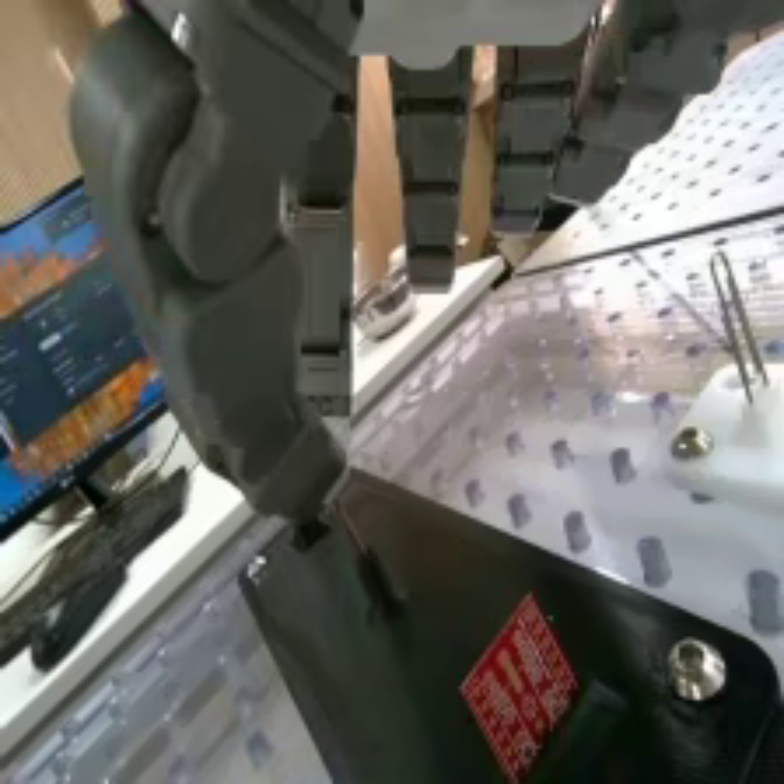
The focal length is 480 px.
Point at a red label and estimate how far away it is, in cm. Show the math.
Location: (519, 687)
Edges: (481, 661), (561, 718)
Span in pixels = √((561 - 481)² + (718 - 661)²) = 98 px
Actual span ≈ 1.9 cm
Depth = focal length · actual span / span in pixels = 480 · 1.9 / 98 = 9.3 cm
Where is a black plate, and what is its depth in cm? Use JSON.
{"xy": [446, 603], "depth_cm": 13.6}
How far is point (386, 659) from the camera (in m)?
0.132
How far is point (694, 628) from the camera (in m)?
0.094
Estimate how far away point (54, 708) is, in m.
0.467
